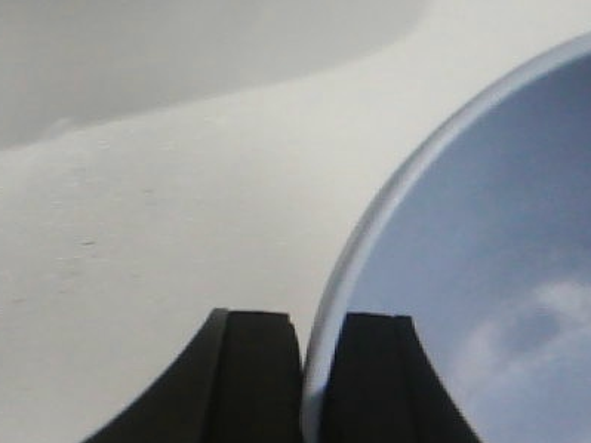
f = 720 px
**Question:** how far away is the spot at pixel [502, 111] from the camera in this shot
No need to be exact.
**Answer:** 12 cm

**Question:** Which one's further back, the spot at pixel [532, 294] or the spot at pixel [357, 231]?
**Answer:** the spot at pixel [532, 294]

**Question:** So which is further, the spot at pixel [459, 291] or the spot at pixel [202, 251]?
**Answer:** the spot at pixel [202, 251]

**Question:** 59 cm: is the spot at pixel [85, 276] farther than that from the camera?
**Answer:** no

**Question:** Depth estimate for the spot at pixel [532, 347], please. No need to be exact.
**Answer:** 16 cm

